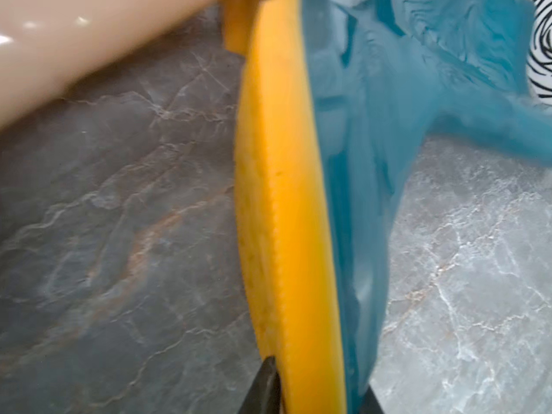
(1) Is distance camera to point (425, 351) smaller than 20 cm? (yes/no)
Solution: yes
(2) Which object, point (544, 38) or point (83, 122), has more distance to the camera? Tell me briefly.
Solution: Checking point (544, 38) against point (83, 122), the farther from the camera turns out to be point (544, 38).
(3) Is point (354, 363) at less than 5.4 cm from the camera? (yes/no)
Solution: no
